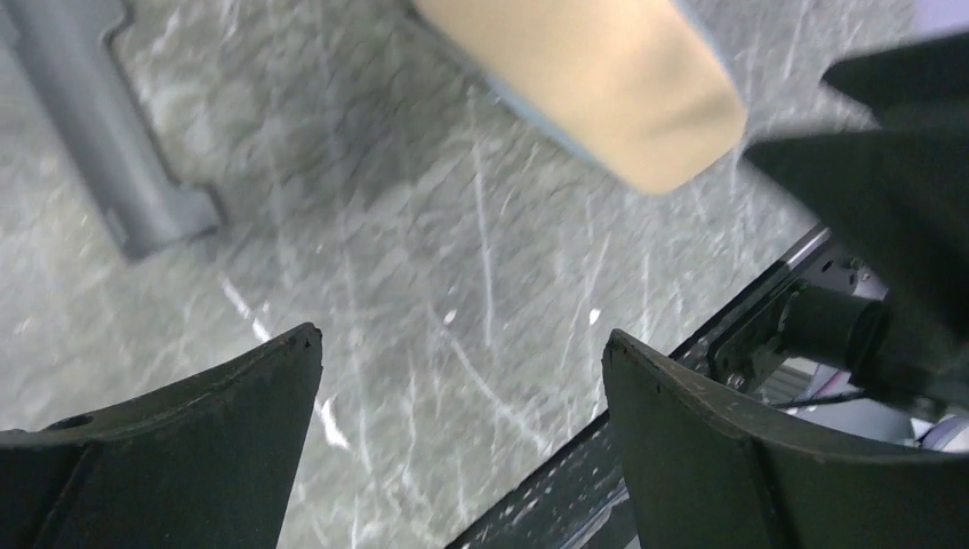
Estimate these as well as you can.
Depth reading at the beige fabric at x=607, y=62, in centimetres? Close to 20.3cm.
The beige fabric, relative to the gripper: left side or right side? I'm going with right.
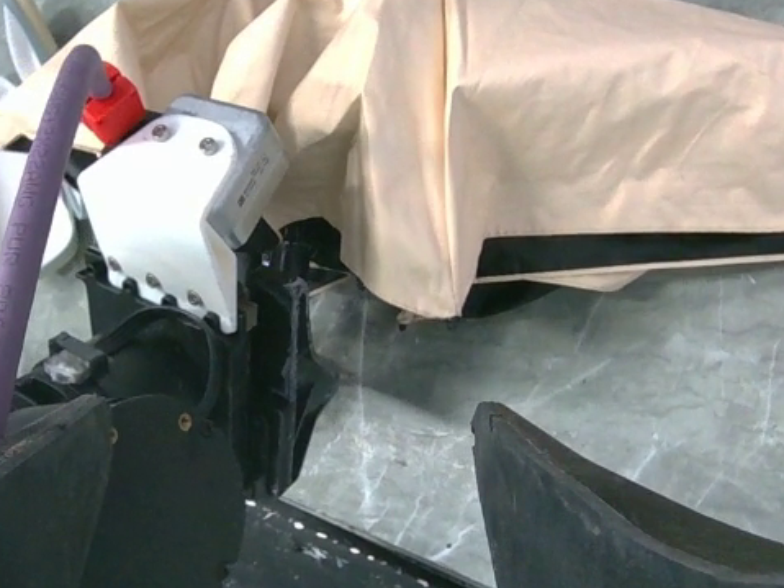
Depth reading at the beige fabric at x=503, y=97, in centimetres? Close to 23.3cm.
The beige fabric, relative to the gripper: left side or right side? I'm going with right.
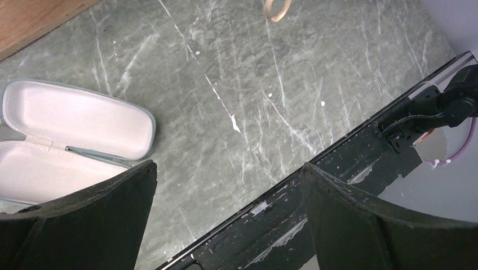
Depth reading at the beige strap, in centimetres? Close to 46.3cm.
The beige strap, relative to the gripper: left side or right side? I'm going with right.
